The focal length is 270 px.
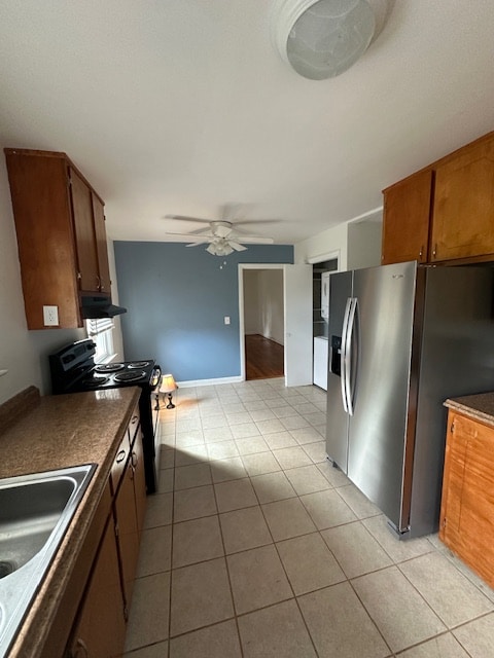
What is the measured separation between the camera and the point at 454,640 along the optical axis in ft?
3.81

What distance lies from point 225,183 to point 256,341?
20.4 ft

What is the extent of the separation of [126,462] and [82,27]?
5.72ft

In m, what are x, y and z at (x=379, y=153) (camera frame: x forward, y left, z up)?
(1.65, -0.82, 1.08)

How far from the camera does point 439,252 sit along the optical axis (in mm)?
1753

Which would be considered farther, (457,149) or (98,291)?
(98,291)

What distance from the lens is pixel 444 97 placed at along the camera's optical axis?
1.18 m

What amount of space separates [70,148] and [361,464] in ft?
9.10

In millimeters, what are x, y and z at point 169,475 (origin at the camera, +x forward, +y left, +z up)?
(2287, 666, -1258)

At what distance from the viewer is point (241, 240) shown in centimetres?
312

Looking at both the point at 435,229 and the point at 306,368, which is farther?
the point at 306,368

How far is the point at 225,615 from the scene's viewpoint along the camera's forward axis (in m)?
1.27

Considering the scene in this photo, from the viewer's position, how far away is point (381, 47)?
0.94 m

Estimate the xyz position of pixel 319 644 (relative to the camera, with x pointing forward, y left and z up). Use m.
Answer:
(1.16, -0.32, -1.37)

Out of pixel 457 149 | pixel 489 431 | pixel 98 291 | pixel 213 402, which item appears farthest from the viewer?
pixel 213 402

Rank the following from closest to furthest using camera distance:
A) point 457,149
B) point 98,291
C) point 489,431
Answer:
point 489,431 < point 457,149 < point 98,291

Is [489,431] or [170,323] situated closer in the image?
[489,431]

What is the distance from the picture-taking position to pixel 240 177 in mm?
1971

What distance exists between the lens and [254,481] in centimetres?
216

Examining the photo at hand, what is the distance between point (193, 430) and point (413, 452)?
221cm

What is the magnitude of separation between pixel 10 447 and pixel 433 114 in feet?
8.19

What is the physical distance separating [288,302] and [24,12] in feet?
12.3

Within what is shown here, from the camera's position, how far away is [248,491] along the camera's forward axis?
6.74 ft
